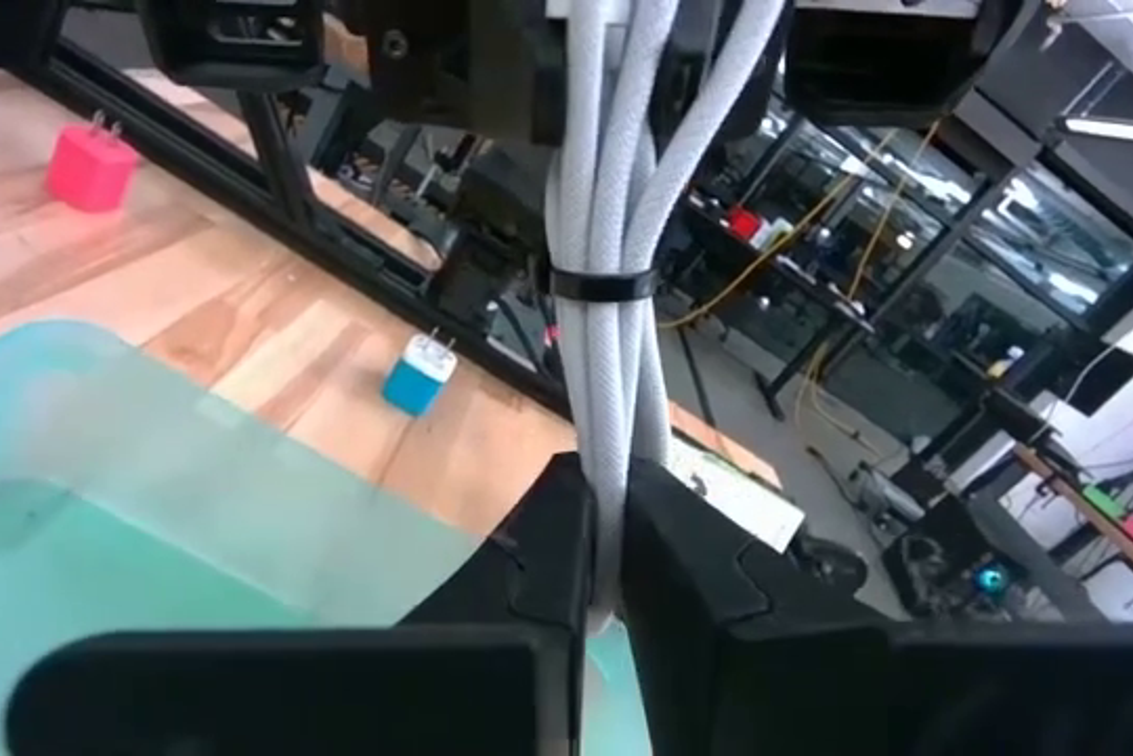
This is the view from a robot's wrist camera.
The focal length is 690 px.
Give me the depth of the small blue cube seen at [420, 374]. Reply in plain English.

About 42.8 cm from the camera.

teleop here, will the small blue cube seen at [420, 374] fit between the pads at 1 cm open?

no

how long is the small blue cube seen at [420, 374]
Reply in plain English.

Approximately 5.1 cm.

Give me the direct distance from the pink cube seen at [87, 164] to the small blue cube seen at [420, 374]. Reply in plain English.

Roughly 22.6 cm.

